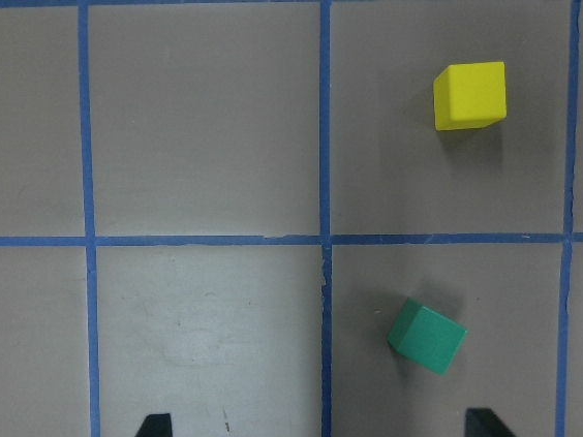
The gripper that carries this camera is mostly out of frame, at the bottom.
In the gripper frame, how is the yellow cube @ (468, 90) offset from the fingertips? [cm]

In the end effector's own frame, reaching the yellow cube @ (468, 90) takes a move of 15.4cm right, 16.8cm up and 28.5cm forward.

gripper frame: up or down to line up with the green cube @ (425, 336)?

In the gripper's frame, the vertical direction toward the green cube @ (425, 336) is down.

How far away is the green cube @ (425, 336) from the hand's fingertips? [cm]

30.2cm.

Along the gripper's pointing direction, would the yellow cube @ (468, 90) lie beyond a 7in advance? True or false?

true

